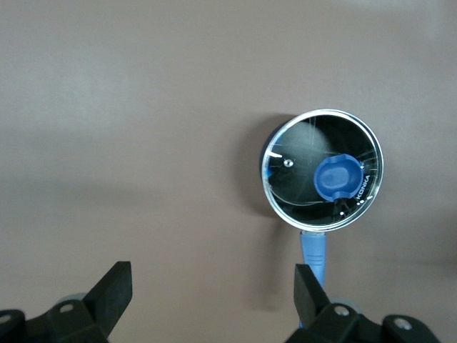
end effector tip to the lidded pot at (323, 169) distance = 222 millimeters
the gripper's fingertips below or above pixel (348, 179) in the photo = below
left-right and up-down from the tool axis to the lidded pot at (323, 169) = right 122 millimeters / up 53 millimeters
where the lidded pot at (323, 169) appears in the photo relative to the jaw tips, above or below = above
